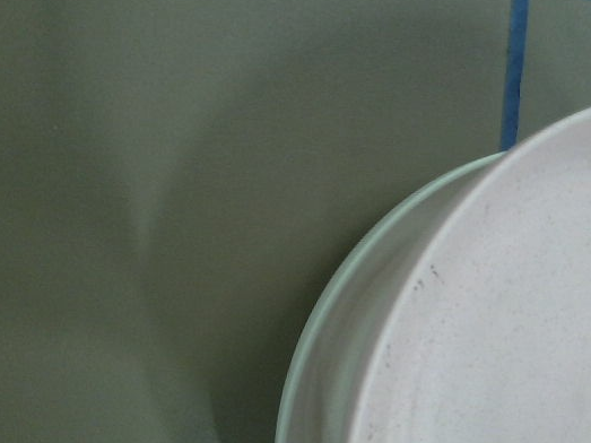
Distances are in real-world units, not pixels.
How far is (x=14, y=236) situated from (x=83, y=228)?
2.0 cm

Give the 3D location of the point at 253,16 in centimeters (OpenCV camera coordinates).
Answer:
(-1.4, -7.0, 17.9)

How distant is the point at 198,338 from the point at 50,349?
0.160 feet

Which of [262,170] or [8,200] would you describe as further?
[262,170]

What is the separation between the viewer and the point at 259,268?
0.197 meters

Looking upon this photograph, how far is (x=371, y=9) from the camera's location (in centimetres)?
19.5

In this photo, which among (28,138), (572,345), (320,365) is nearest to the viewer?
(28,138)

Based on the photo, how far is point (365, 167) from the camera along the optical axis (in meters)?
0.206

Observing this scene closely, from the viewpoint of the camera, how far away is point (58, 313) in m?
0.173

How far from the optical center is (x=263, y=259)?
19.7cm

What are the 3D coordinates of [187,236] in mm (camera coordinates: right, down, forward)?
(-38, 5, 184)

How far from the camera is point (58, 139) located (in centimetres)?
16.3

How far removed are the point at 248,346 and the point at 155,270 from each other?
47mm

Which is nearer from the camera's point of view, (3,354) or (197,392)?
(3,354)

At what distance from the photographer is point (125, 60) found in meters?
0.166

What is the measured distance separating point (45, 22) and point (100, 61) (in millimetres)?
18

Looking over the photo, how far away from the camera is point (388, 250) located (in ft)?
0.616

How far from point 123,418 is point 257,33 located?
0.469 ft

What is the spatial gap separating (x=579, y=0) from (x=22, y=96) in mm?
233

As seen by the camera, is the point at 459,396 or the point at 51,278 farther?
the point at 459,396

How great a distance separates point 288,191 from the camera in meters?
0.196

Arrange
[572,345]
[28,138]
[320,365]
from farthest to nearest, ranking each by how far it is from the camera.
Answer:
[572,345] → [320,365] → [28,138]

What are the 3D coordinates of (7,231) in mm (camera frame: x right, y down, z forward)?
(-88, 3, 163)
